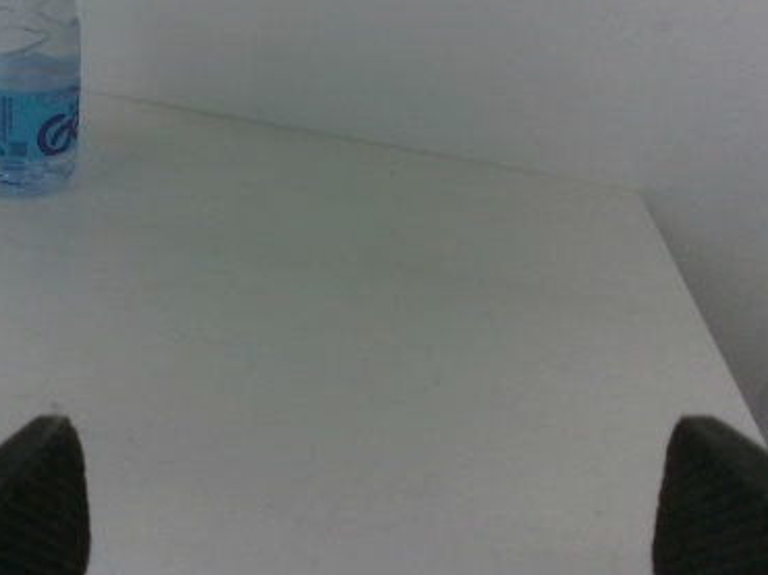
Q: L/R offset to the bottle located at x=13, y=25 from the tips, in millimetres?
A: Laterally, the bottle located at x=13, y=25 lies away from the gripper tips by 159 mm left.
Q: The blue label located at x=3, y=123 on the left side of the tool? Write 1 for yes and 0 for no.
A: 1
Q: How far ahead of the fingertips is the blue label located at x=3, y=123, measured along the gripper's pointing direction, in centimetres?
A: The axial distance from the jaws to the blue label located at x=3, y=123 is 36.9 cm.
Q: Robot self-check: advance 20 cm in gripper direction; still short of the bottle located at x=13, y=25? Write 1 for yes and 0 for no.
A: 1
